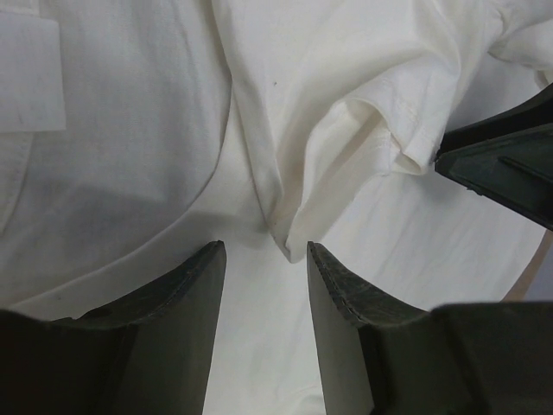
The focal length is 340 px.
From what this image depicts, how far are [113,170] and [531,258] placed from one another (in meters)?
0.65

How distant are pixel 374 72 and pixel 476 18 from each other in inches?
3.22

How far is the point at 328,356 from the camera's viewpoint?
92mm

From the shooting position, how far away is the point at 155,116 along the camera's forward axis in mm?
118

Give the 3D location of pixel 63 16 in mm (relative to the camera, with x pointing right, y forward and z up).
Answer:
(-60, 93, 55)

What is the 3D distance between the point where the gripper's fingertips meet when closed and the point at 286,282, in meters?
0.05

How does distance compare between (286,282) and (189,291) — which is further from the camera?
(286,282)

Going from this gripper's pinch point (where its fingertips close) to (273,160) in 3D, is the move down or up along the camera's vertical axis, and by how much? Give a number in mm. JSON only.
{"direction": "up", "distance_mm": 39}

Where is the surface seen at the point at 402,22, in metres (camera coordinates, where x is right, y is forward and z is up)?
(0.064, 0.175, 0.099)

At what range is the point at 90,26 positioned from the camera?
98 mm

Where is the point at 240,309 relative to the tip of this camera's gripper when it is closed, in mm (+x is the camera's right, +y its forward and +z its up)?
(-14, 25, -34)

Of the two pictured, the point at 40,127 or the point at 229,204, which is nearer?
the point at 40,127

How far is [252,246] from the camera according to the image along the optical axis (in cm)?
16.5

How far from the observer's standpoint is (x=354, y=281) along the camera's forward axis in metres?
0.10

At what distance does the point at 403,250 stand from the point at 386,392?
230 mm

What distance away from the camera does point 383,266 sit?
258mm

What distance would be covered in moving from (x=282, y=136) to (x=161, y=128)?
0.05m

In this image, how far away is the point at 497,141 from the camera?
0.652ft

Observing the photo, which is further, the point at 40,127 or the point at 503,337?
the point at 40,127

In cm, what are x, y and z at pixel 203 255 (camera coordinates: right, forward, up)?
(-2.8, 12.6, -1.6)

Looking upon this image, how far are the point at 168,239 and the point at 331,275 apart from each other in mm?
69

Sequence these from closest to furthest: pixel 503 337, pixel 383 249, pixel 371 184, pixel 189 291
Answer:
1. pixel 503 337
2. pixel 189 291
3. pixel 371 184
4. pixel 383 249

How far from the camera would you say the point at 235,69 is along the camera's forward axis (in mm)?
126

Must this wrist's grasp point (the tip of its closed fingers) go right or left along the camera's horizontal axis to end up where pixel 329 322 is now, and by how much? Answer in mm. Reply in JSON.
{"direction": "right", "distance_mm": 19}

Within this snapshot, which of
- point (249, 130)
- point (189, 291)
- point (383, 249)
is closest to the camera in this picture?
point (189, 291)

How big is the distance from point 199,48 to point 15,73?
5.5cm

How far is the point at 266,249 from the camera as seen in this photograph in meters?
0.17
